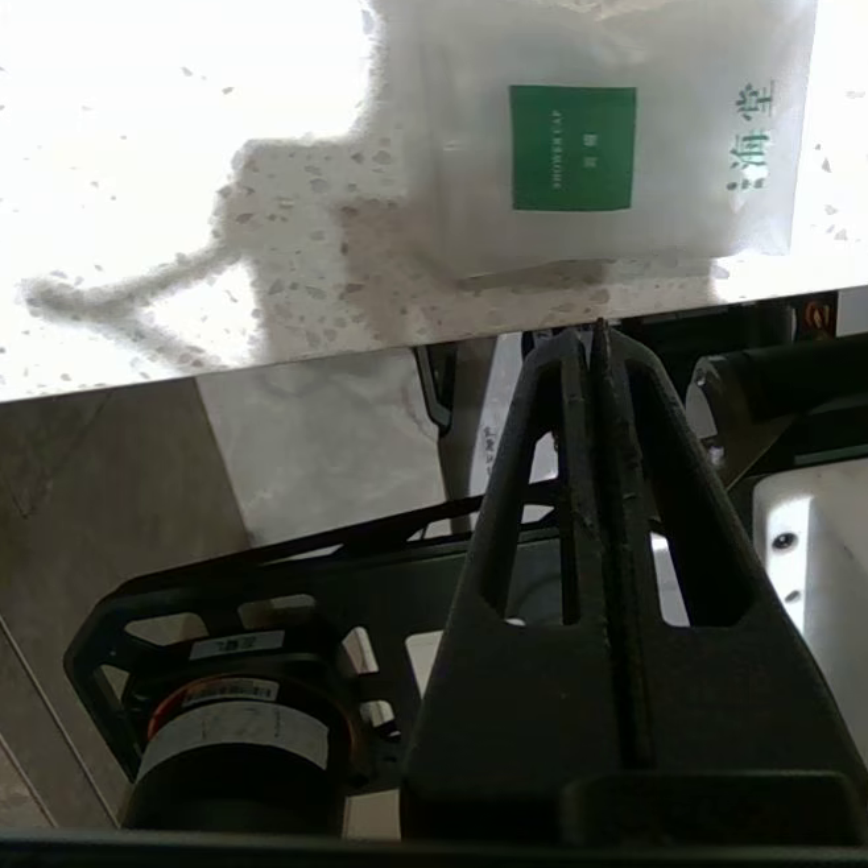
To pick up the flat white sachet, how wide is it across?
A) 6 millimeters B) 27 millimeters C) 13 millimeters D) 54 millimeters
D)
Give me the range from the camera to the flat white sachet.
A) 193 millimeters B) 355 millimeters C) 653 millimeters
A)
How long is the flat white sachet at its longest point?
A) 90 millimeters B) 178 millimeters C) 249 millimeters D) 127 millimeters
A)
